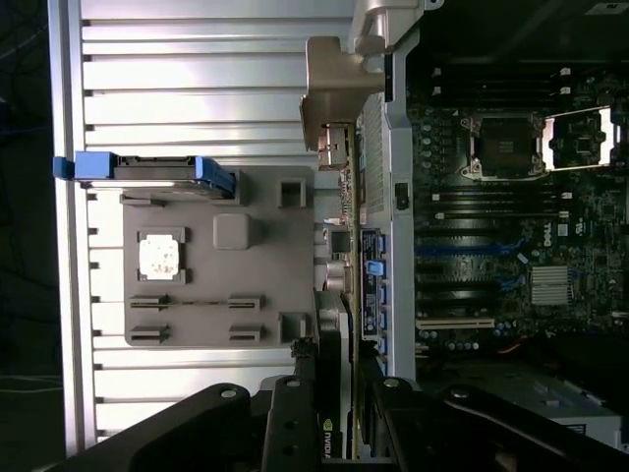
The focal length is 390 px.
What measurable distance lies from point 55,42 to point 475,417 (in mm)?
560

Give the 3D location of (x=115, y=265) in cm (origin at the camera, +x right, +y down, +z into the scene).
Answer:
(-23.2, 2.8, 45.2)

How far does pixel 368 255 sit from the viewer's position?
43.5 cm

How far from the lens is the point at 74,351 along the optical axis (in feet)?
1.49

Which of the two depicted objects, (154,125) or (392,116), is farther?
(154,125)

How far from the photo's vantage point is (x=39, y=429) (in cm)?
130.2

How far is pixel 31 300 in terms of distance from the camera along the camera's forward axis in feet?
4.18

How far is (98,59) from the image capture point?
1.462 feet

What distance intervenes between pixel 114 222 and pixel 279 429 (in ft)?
1.43

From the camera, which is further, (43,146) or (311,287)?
(43,146)

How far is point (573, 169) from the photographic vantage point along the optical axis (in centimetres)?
40.4

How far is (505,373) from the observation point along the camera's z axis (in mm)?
391

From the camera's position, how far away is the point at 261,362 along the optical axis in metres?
0.46

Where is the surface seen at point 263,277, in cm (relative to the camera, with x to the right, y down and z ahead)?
(-5.7, 4.3, 44.8)

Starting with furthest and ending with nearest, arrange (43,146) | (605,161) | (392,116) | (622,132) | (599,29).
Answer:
1. (43,146)
2. (622,132)
3. (605,161)
4. (599,29)
5. (392,116)

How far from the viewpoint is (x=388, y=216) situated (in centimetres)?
29.5

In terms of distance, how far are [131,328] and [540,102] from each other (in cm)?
53.3

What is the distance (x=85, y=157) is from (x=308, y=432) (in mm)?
288

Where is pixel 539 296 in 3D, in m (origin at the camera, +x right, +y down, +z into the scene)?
(0.257, 0.063, 0.438)

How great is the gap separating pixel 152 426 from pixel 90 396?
0.46 meters

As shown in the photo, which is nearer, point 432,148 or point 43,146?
point 432,148

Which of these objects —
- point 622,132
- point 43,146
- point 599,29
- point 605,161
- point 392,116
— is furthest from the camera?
point 43,146

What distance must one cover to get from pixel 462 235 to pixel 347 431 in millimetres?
348
